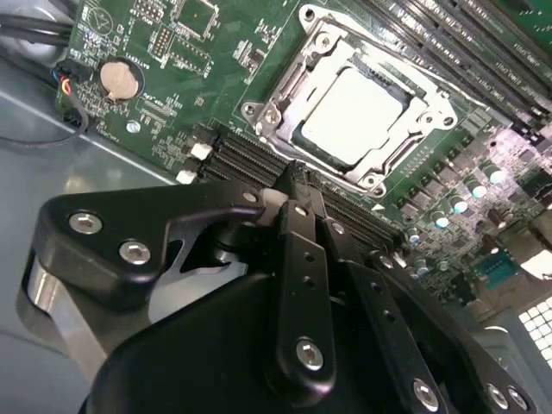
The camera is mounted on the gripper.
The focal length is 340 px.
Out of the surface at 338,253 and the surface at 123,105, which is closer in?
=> The surface at 338,253
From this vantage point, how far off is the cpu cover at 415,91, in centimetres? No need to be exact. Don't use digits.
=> Eighteen centimetres
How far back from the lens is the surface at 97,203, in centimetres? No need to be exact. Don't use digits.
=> Eight centimetres
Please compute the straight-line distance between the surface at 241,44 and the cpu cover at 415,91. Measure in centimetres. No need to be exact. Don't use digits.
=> Nine centimetres
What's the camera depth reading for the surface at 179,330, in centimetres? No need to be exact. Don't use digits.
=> Six centimetres
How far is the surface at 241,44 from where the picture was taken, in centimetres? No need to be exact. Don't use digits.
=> Seventeen centimetres
